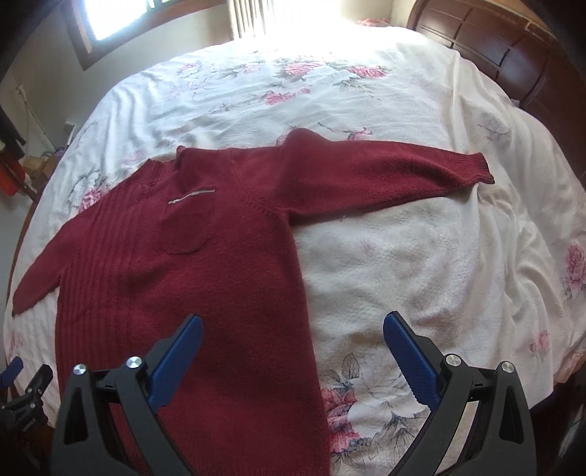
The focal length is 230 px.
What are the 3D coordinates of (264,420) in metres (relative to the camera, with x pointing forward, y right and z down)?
(0.194, -0.032, 0.190)

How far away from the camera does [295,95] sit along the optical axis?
45.8 centimetres

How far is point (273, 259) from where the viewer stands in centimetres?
26.4

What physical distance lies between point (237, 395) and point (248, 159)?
0.351 metres

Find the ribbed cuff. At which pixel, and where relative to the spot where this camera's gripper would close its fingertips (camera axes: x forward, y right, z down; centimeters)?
(476, 168), offset (17.2, 34.8, -18.9)

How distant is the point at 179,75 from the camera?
2.242ft

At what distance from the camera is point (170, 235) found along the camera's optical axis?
0.960 feet

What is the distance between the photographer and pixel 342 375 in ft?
0.695

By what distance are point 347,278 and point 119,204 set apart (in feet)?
1.437

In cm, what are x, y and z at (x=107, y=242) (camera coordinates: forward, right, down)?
(29.9, -33.2, -1.1)

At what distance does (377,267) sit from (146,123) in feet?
2.528

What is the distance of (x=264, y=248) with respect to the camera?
0.890ft

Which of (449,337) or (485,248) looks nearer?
(449,337)

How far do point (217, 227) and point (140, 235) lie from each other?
140mm

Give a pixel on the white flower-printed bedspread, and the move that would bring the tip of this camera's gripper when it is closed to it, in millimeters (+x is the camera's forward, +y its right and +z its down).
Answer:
[421, 264], offset (118, 158, -18)

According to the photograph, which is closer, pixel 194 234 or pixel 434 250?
pixel 434 250

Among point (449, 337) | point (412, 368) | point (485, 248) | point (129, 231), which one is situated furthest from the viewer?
point (129, 231)

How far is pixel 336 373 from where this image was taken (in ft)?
0.699

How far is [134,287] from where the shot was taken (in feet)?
0.854
